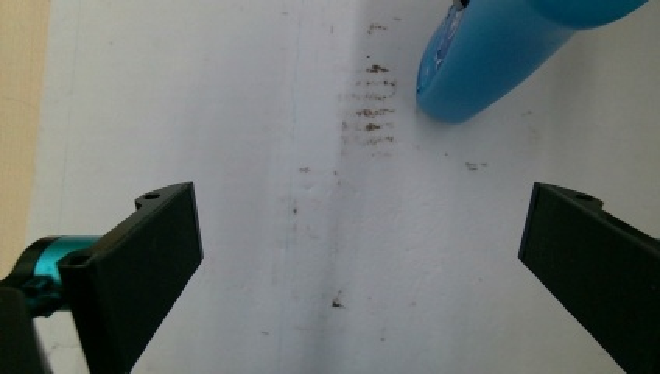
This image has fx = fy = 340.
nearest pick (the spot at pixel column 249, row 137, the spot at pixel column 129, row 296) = The spot at pixel column 129, row 296
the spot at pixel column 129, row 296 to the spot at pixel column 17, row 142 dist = 12.6 inches
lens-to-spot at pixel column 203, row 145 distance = 10.2 inches
